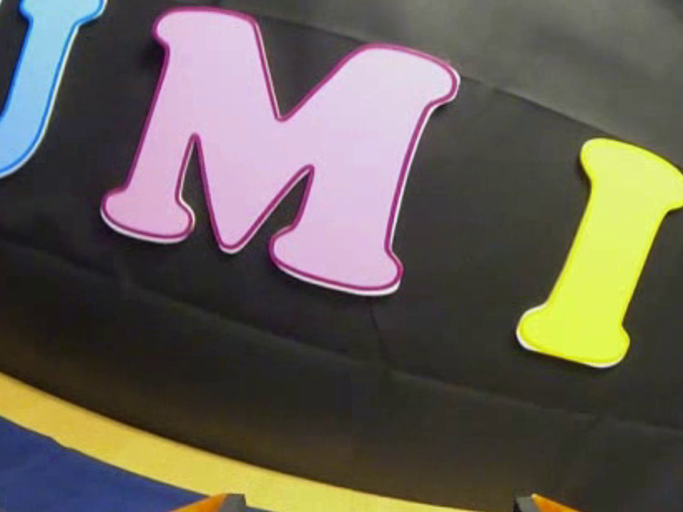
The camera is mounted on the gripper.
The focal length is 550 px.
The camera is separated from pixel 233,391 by 0.605m.
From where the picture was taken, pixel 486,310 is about 0.580m away.
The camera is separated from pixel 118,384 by 0.608m.
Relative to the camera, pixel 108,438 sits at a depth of 0.598m.
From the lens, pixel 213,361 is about 0.591m away.
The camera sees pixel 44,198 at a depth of 0.540m.
